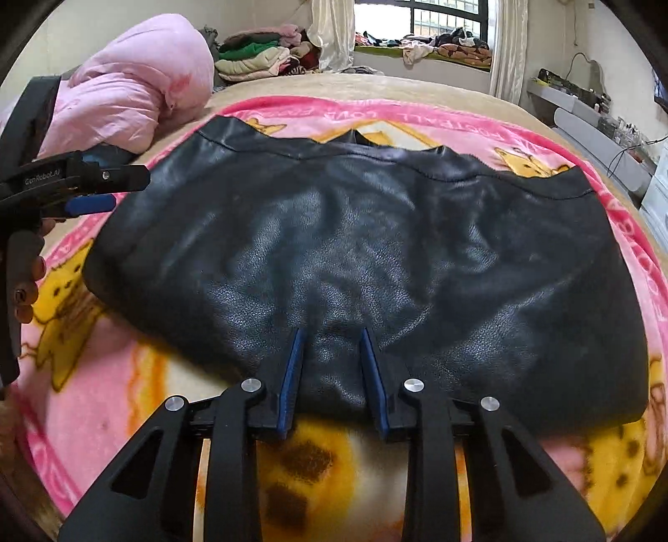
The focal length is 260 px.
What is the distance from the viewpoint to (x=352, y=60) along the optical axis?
74.59 inches

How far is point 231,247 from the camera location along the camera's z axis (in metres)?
0.15

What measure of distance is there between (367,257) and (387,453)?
10.6 cm

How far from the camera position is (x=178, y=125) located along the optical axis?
669 millimetres

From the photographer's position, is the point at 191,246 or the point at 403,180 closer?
the point at 191,246

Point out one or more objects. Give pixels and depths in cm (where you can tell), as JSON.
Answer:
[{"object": "black leather garment", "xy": [355, 259], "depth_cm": 14.4}, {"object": "tan bed", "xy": [292, 85], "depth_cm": 98.9}, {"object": "pink cartoon blanket", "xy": [125, 417]}]

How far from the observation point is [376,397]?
77 millimetres

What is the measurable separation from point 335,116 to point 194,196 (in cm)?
40.9

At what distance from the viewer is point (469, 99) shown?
784 millimetres

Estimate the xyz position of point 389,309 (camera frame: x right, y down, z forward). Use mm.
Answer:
(29, 18, 124)

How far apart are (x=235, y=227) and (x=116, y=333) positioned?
12.9 cm

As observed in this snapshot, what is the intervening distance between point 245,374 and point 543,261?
7.40 inches

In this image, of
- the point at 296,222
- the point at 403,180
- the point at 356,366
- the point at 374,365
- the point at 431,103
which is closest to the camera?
the point at 374,365

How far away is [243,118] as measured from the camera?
1.649 ft

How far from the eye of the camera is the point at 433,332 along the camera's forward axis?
0.374ft

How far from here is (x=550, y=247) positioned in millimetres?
132

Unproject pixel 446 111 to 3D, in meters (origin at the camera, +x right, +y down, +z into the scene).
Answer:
(0.281, -0.400, 0.491)

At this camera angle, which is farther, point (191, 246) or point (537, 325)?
point (191, 246)
